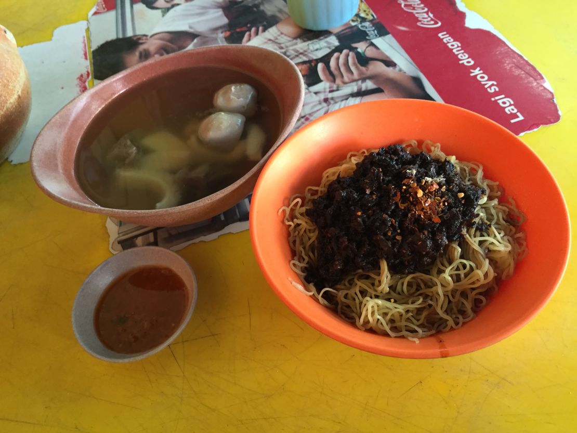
The distance between the lens and the small grey saucer is 11 inches.
Relative to the camera, the chili sauce dish sits at a depth of 11 inches.
The camera sees the fish ball at (221,130) at a depth of 13 inches.
Of point (405,19) and point (253,343), the one farther from the camera is point (405,19).
Point (159,261) lies at roughly 12 inches from the camera.
The distance between the lens and point (112,120) is 14 inches.
The Euclidean distance from the chili sauce dish at (134,304) to the fish ball at (221,130) measures 5 inches.
